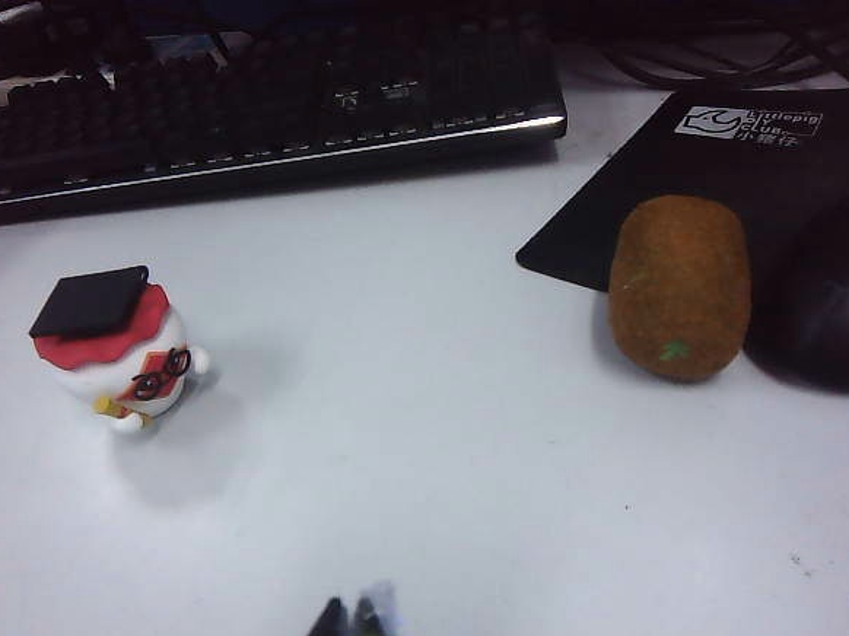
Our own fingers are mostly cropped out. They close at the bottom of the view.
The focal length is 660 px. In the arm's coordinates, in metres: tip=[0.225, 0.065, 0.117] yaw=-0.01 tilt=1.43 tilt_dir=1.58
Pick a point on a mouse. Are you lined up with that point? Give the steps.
Mouse: pixel (819, 312)
Spot straight below the gripper: below the image
Gap right in the image ≈ 0.146 m
Gap up in the image ≈ 0.152 m
Image right, in the arm's axes = (cos(yaw), sin(yaw)) = (cos(-0.01), sin(-0.01)) = (1.000, -0.010)
Image up, in the arm's axes = (-sin(yaw), cos(yaw)) = (0.010, 1.000)
Move = gap right · image right + gap up · image up = 0.146 · (1.000, -0.010) + 0.152 · (0.010, 1.000) = (0.148, 0.151) m
Target = tip + move = (0.225, 0.065) + (0.148, 0.151) = (0.373, 0.216) m
Length of the move = √(0.148² + 0.151²) = 0.211 m
Lined up (within 0.02 m)? 0.211 ≥ 0.02, so no
